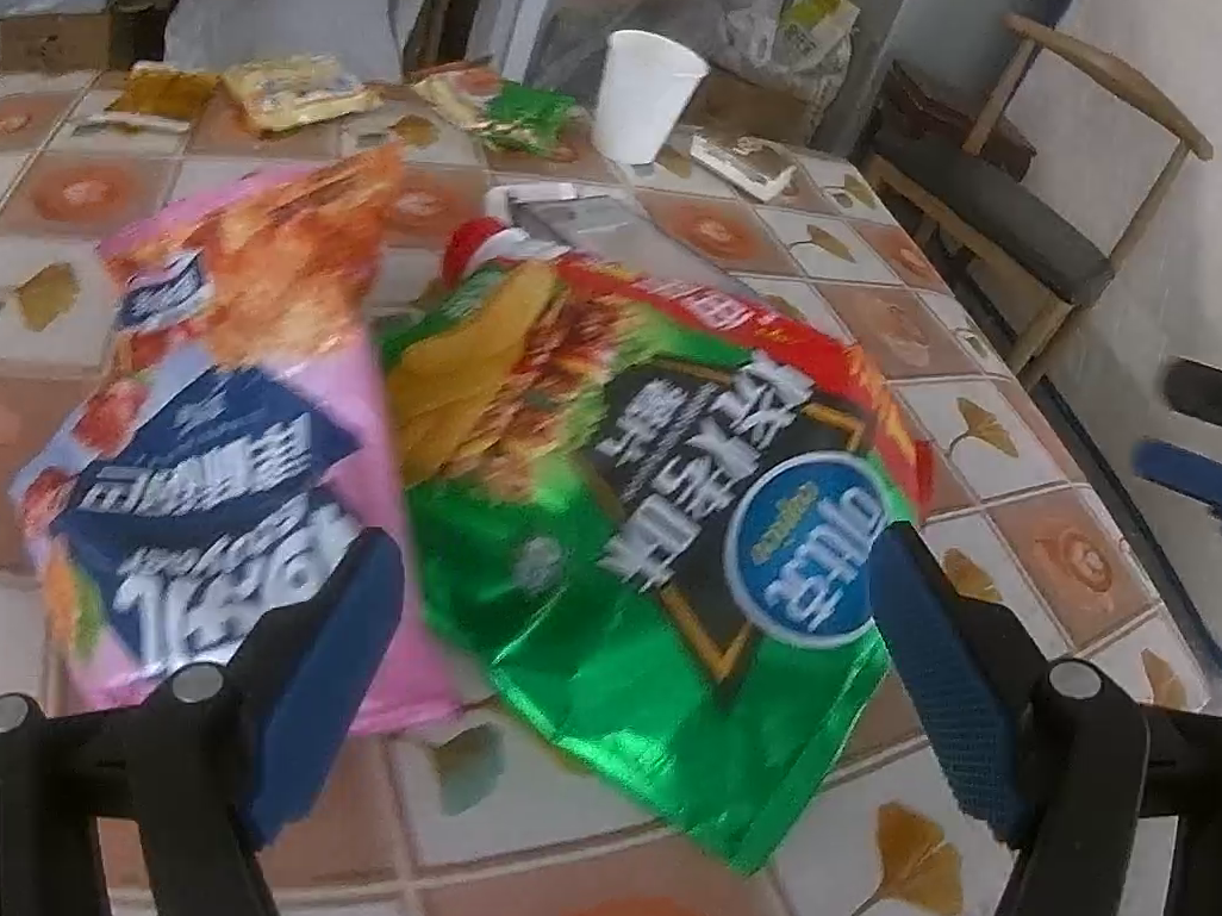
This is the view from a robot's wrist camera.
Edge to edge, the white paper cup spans 6.4 centimetres.
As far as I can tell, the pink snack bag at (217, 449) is 17.6 centimetres from the camera.
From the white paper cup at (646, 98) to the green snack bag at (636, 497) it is 35.7 centimetres.
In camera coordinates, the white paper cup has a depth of 48.7 centimetres.
